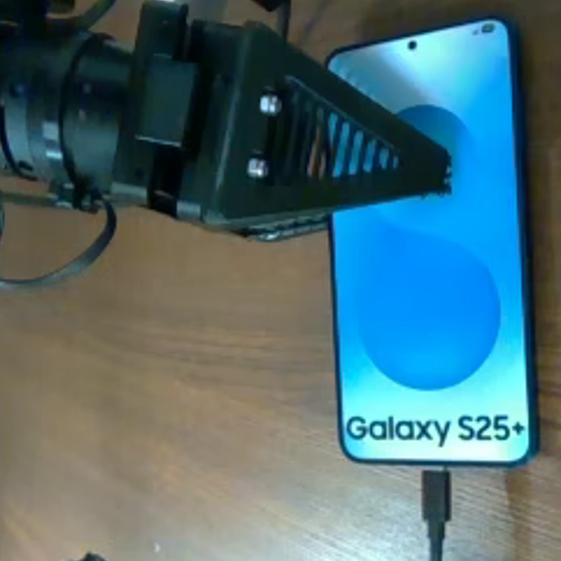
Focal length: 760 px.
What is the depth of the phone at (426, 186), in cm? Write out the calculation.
True span: about 15.9 cm
Opposite edges: (419, 34), (439, 462)
Span in the image = sqrt((439 - 419)^2 + (462 - 34)^2) = 428 px
Distance from the camera = focal length * true span / span in the image = 760 * 15.9 / 428 = 28.2 cm
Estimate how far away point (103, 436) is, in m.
0.58
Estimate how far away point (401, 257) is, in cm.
28.4
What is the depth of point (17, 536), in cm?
76.2
